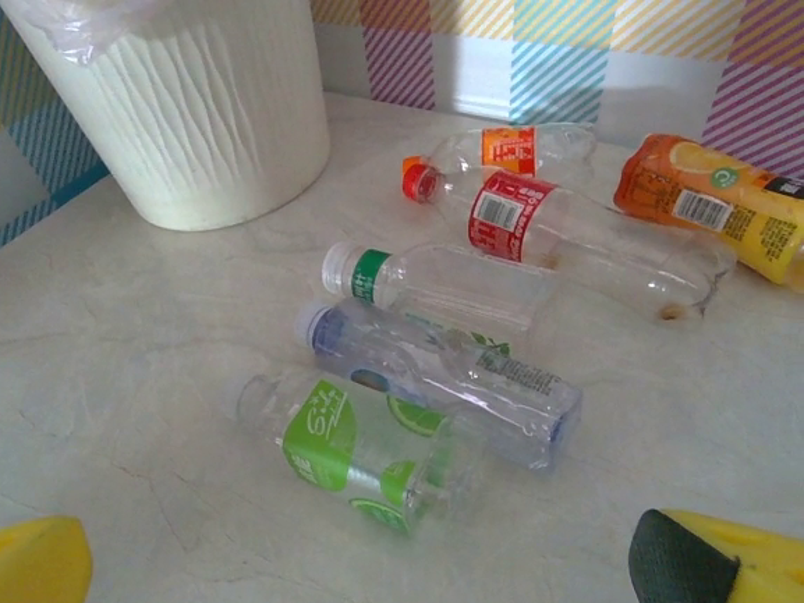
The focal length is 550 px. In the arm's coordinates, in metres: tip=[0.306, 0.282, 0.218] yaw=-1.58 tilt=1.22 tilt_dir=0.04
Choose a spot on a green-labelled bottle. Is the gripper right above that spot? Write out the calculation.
Green-labelled bottle: pixel (347, 449)
Spot straight below the gripper: below the image
Gap right in the image ≈ -0.027 m
Gap up in the image ≈ 0.110 m
Image right, in the arm's axes = (cos(yaw), sin(yaw)) = (cos(-1.58), sin(-1.58)) = (-0.009, -1.000)
Image up, in the arm's axes = (-sin(yaw), cos(yaw)) = (1.000, -0.009)
Move = gap right × image right + gap up × image up = -0.027 × (-0.009, -1.000) + 0.110 × (1.000, -0.009) = (0.110, 0.026) m
Goal = tip + move = (0.306, 0.282) + (0.110, 0.026) = (0.416, 0.308) m
Distance to move = √(0.110² + 0.026²) = 0.113 m
Lined up (within 0.02 m)? 0.113 ≥ 0.02, so no
